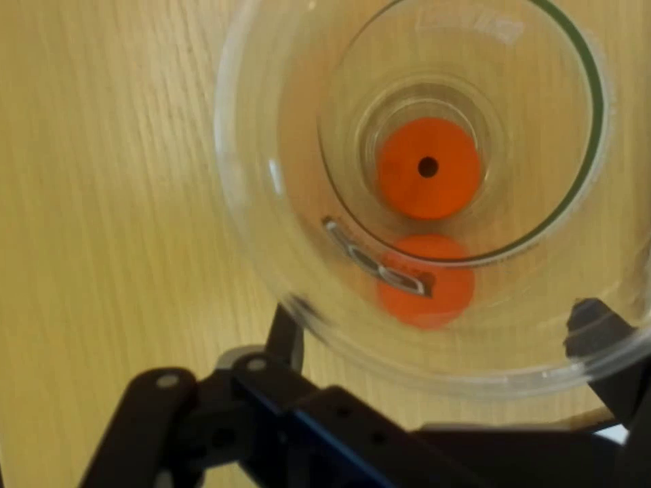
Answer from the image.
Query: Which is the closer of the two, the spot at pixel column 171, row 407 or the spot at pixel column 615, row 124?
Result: spot at pixel column 171, row 407
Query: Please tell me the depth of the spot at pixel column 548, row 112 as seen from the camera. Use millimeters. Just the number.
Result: 181
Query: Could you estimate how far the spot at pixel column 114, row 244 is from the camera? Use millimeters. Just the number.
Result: 204
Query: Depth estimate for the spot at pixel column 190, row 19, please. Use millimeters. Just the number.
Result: 188
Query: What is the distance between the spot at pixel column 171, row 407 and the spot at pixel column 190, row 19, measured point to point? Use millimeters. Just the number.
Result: 147
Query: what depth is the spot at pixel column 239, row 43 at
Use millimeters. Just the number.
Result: 187
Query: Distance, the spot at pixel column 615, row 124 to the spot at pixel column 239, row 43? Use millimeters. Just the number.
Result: 143
